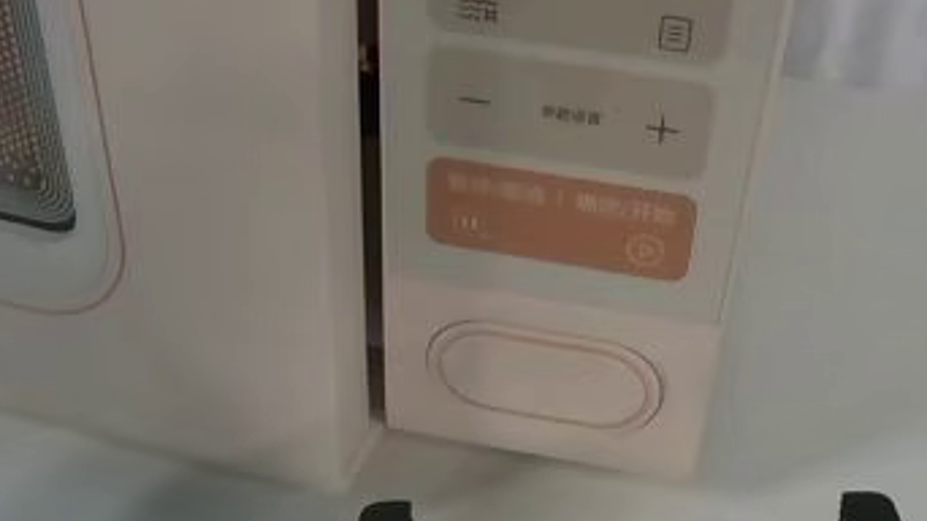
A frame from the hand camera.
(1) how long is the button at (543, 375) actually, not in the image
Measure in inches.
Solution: 2.2 inches
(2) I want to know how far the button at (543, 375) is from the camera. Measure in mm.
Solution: 261 millimetres
